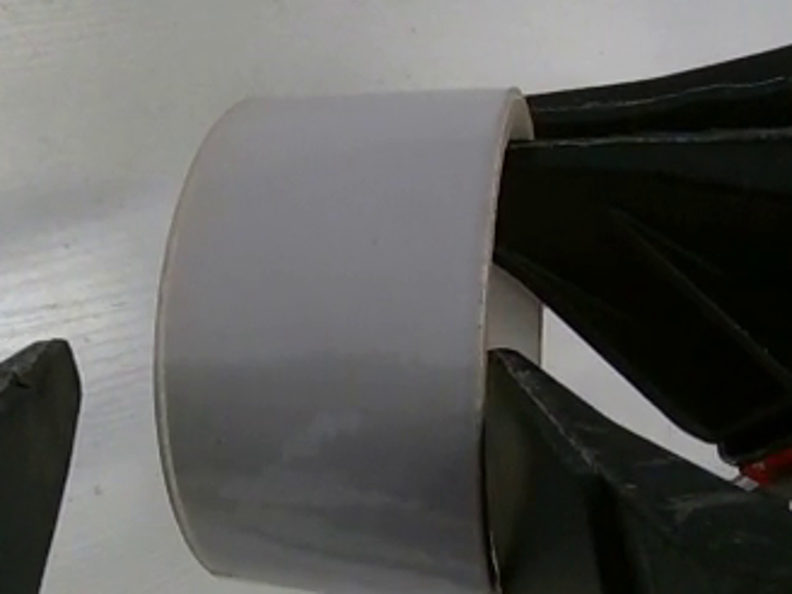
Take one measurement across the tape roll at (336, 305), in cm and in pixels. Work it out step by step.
Real size ~ 8.1 cm
Opposite edges: (314, 590), (379, 94)
Apparent size = sqrt((379 - 314)**2 + (590 - 94)**2) = 500 px
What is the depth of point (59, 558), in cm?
29.9
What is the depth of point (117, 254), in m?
0.300
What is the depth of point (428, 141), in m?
0.141
